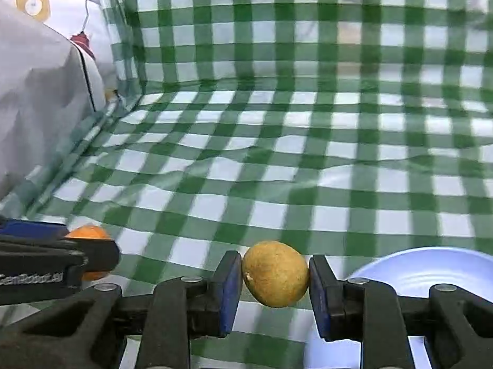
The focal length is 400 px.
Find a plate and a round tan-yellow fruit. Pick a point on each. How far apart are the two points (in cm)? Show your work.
Plate: at (409, 272), depth ≈ 30.2 cm
Round tan-yellow fruit: at (274, 269), depth ≈ 12.8 cm
Offset across the image ≈ 12.1 cm
Depth offset = 30.2 − 12.8 = 17.4 cm
Distance = √(offset across the image² + depth offset²) = √(12.1² + 17.4²) = 21.2 cm
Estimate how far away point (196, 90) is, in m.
0.611
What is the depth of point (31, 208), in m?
0.397
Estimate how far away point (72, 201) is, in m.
0.414
